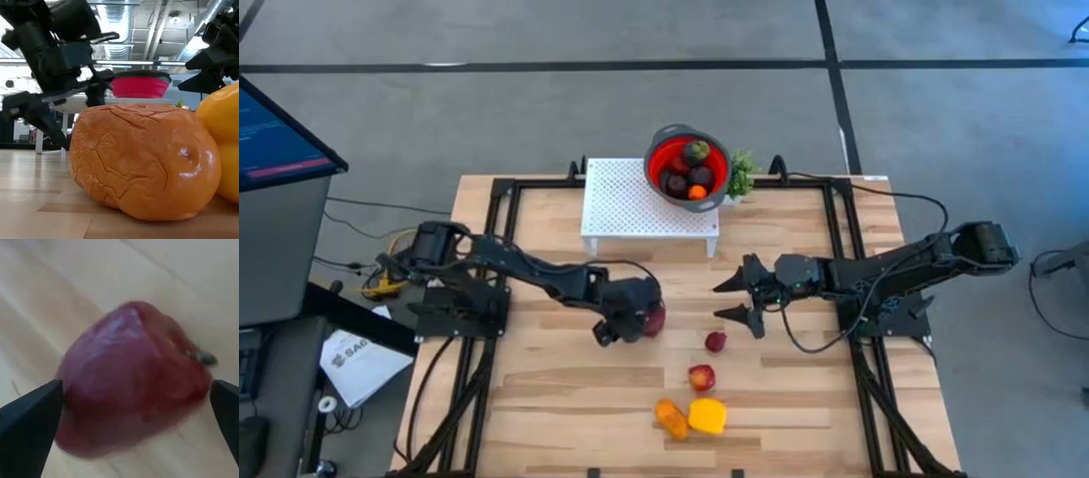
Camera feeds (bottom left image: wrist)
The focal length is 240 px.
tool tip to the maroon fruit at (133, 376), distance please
Approximately 1.5 centimeters.
